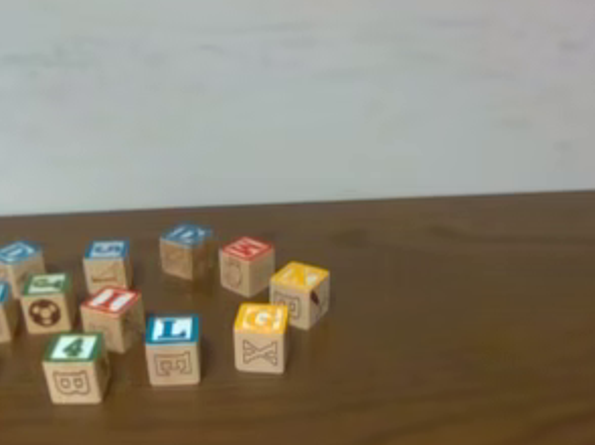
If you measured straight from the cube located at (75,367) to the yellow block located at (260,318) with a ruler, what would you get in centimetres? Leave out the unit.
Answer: 11.2
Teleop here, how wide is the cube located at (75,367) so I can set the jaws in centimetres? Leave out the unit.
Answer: 3.6
